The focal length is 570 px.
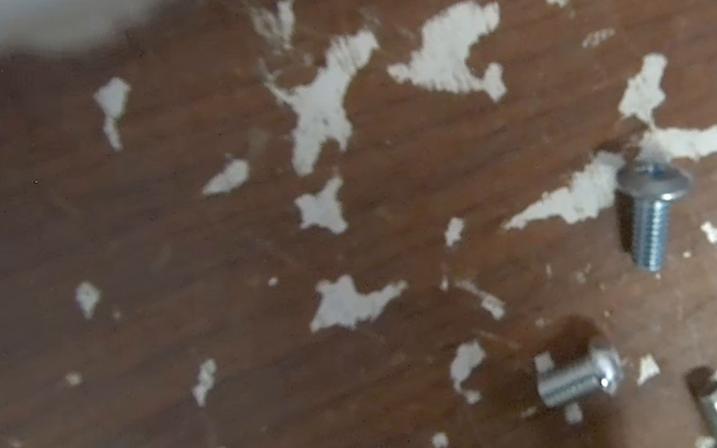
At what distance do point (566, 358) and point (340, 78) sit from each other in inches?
2.19

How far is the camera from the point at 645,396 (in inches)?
3.59

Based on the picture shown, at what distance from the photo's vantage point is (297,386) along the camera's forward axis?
102 mm

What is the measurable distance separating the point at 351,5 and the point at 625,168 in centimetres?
4.6

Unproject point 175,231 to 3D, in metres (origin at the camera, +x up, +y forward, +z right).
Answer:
(-0.001, 0.099, -0.026)

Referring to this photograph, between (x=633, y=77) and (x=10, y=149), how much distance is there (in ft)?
0.300

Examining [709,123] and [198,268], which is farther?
[198,268]

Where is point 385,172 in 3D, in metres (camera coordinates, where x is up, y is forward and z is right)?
(0.007, 0.090, 0.005)

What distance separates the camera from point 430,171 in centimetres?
8.9

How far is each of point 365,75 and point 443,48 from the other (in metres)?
0.012

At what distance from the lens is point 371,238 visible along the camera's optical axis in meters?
0.093

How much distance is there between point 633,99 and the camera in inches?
3.14

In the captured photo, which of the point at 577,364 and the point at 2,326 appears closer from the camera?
the point at 577,364

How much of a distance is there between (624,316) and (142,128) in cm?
7.9

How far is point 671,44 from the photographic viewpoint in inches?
3.01

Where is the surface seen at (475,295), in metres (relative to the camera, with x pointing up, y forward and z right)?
(-0.011, 0.093, 0.019)

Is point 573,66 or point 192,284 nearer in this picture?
point 573,66

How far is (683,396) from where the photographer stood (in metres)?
0.090

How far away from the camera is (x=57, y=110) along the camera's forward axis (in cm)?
9.8

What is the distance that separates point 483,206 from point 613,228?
2.1cm

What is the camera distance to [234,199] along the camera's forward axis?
96 mm
